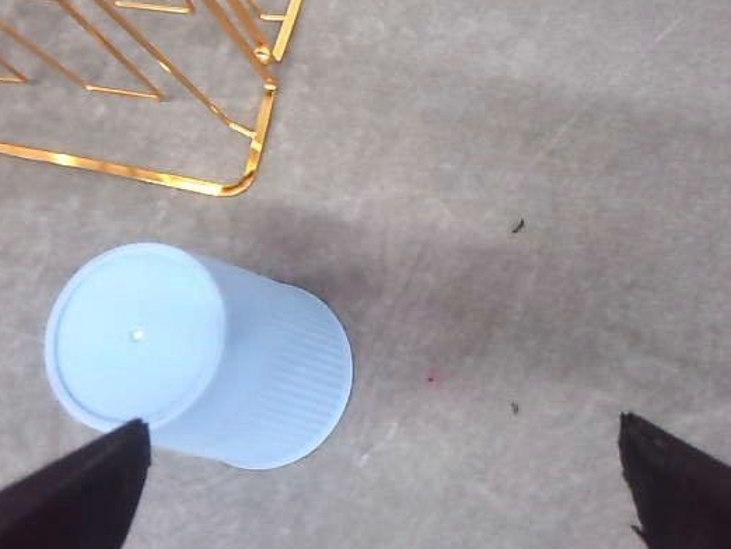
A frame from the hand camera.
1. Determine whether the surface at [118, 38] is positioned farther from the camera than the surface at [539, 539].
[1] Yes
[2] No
1
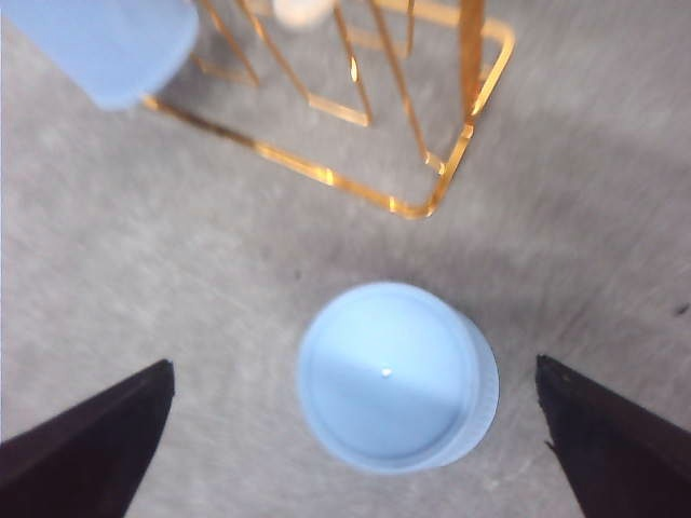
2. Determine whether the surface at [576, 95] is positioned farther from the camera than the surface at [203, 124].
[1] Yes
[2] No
2
